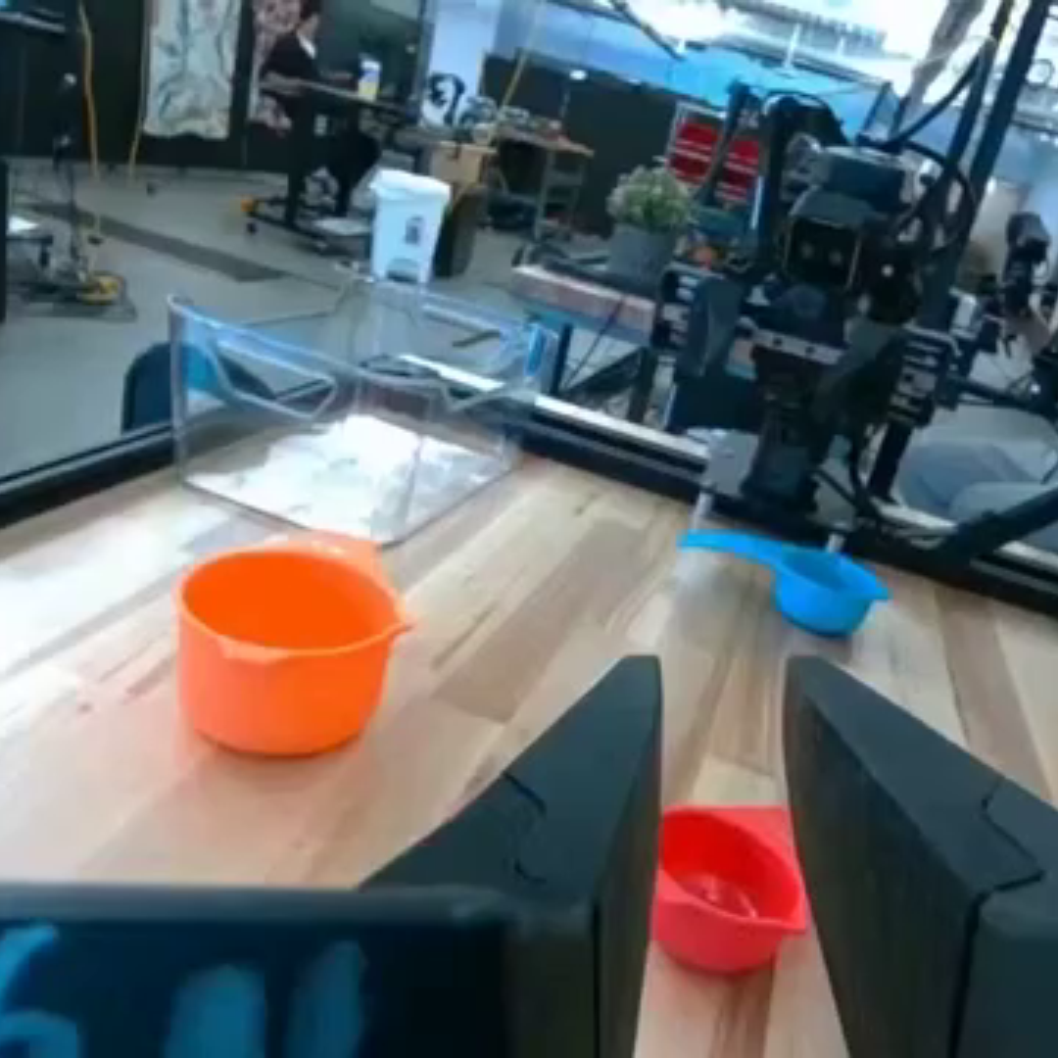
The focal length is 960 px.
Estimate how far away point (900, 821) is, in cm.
7.0
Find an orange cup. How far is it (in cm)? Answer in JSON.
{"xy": [292, 621], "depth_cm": 41.2}
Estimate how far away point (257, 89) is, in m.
4.652
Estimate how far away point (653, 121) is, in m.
4.240
